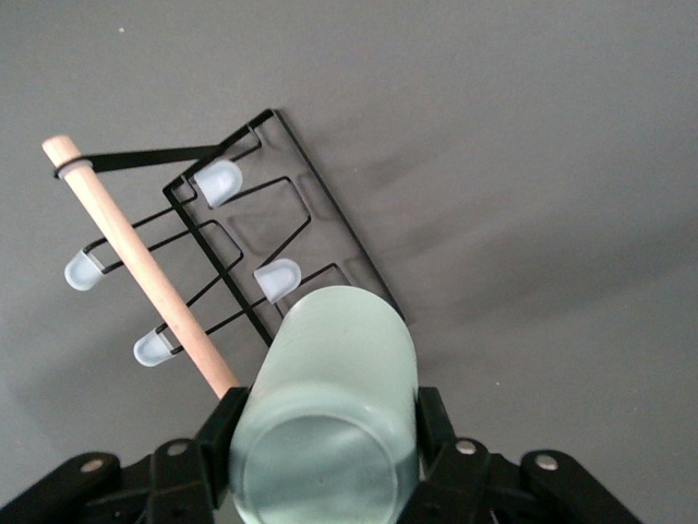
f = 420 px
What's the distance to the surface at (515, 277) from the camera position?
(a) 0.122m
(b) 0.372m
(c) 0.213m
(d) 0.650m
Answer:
(b)
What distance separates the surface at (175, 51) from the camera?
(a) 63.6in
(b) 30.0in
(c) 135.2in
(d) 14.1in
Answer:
(d)
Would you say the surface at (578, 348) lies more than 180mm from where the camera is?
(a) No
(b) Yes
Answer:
(b)
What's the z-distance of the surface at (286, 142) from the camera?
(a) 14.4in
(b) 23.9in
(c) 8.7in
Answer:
(a)
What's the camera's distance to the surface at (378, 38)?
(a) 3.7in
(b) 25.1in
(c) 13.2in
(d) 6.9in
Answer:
(c)
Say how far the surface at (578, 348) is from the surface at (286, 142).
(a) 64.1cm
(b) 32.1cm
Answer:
(b)
